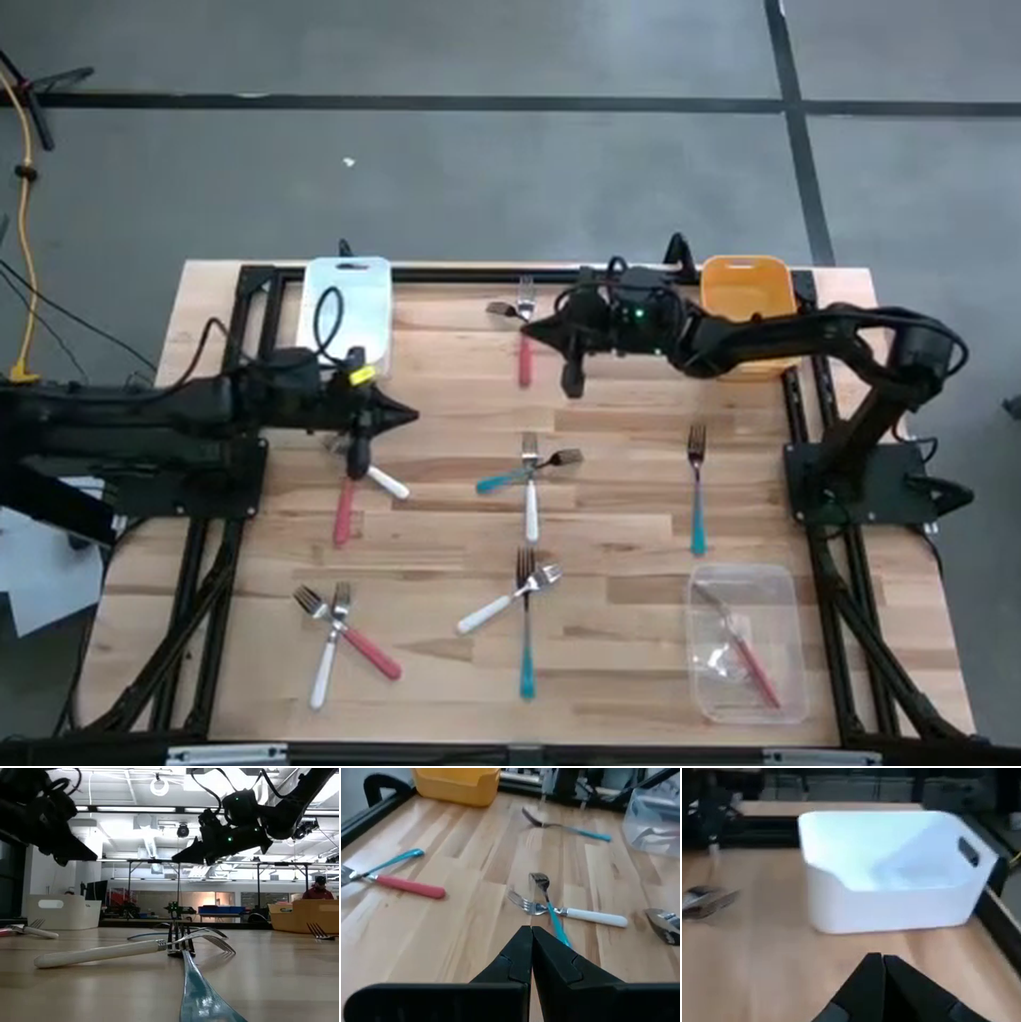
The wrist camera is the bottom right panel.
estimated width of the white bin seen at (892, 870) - 18.7 cm.
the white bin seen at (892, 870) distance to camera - 48.2 cm.
